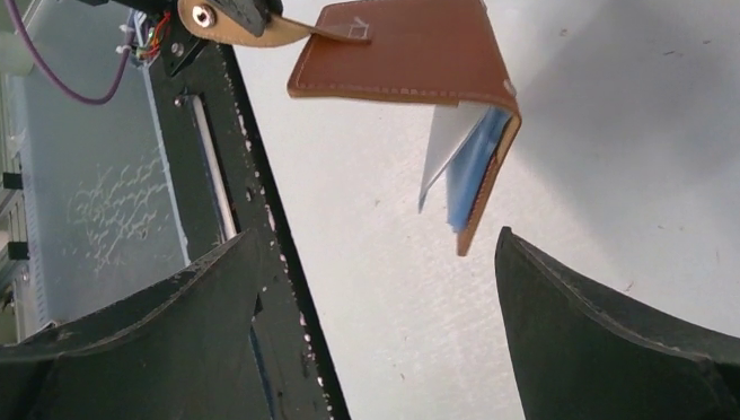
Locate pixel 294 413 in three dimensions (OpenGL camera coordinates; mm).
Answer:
(-57, -155, -380)

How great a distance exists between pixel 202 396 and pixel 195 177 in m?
0.410

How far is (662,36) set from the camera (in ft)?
0.789

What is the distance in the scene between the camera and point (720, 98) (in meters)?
0.224

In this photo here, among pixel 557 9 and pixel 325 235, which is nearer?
pixel 557 9

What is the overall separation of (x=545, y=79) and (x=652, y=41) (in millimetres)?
57

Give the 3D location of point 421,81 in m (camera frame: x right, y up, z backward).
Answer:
(0.018, 0.044, -0.165)

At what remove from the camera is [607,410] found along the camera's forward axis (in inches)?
3.06

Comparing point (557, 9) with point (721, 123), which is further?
point (557, 9)

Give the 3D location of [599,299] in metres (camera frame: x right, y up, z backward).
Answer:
(0.044, -0.017, -0.093)

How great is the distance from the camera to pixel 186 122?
1.636ft

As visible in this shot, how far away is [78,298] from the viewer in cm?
62.5

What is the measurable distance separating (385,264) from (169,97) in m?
0.331

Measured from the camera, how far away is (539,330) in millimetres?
109

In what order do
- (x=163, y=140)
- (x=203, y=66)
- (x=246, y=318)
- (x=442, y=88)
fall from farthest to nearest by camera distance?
(x=163, y=140), (x=203, y=66), (x=442, y=88), (x=246, y=318)

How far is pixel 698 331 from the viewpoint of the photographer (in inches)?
3.08

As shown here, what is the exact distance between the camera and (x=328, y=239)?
1.227ft

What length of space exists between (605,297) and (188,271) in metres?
0.089

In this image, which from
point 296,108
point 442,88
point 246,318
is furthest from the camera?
point 296,108

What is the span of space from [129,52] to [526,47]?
49.6cm

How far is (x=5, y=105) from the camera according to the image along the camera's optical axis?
0.879 meters

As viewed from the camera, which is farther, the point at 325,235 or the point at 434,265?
the point at 325,235

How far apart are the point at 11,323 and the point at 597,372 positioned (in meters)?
0.946
